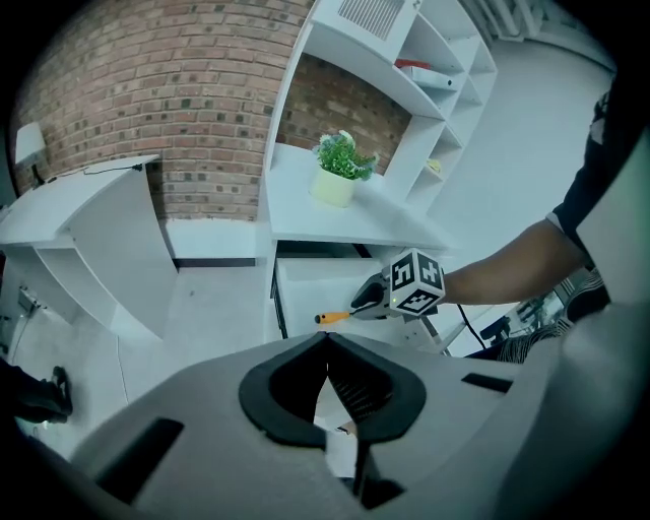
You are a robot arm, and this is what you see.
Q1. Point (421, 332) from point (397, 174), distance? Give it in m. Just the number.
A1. 0.824

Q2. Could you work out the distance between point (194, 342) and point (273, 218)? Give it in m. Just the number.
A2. 0.843

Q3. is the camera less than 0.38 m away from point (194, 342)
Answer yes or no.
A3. No.

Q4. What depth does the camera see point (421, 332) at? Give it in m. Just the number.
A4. 0.366

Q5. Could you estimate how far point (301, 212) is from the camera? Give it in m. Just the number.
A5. 0.320

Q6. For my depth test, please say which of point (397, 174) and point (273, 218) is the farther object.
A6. point (397, 174)

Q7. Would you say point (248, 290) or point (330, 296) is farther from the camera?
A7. point (248, 290)

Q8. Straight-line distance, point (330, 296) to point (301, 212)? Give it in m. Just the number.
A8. 0.251

